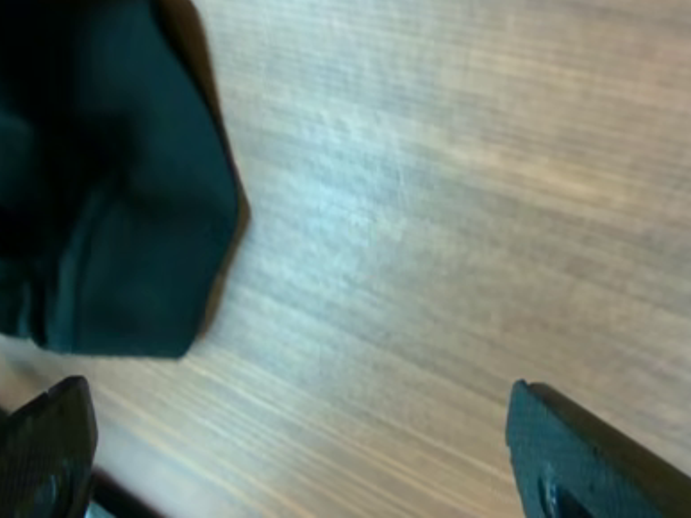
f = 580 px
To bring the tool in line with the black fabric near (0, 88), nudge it left.
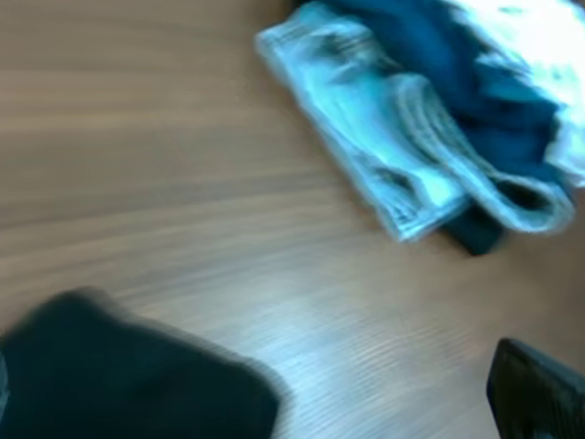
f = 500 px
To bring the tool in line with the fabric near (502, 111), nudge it right.
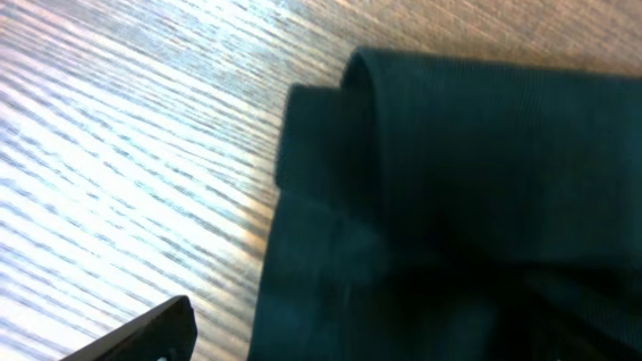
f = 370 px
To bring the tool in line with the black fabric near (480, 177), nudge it right.
